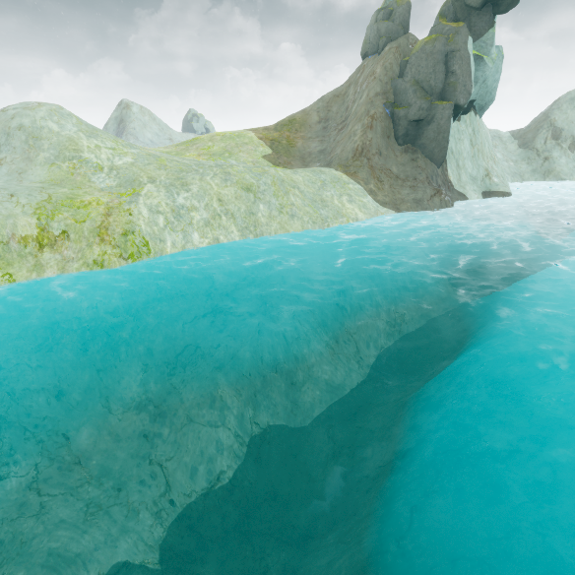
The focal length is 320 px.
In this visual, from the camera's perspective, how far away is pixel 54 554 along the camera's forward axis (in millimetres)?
8375

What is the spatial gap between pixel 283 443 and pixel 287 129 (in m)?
32.7

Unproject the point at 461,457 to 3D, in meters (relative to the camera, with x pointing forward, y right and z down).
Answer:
(7.53, 4.10, 4.01)

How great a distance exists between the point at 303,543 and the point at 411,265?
54.6ft

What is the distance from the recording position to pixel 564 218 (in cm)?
4231

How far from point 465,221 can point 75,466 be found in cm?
3101

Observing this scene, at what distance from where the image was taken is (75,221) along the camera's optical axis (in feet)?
49.1

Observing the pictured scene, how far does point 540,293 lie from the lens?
43.9 ft

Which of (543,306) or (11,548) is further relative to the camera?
(543,306)

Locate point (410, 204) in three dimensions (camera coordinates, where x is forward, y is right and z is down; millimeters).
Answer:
(25891, 10048, -6827)

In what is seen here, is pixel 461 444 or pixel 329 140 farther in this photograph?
pixel 329 140

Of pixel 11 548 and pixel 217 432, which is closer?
pixel 11 548

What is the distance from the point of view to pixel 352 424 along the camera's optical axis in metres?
13.5

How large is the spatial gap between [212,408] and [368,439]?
6.35m

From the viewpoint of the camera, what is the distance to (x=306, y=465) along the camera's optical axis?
517 inches

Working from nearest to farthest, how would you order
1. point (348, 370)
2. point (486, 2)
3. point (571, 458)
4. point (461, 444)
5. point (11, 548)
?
point (571, 458) → point (461, 444) → point (11, 548) → point (348, 370) → point (486, 2)

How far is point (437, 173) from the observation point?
2929cm

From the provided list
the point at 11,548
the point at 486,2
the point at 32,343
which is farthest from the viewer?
the point at 486,2

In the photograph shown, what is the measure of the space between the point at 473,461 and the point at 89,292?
14898mm

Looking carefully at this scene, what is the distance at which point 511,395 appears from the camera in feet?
27.6

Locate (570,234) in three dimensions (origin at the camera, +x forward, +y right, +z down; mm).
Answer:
(27184, 24186, -4509)

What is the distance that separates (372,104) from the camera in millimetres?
29158

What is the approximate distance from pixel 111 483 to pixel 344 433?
8692 millimetres
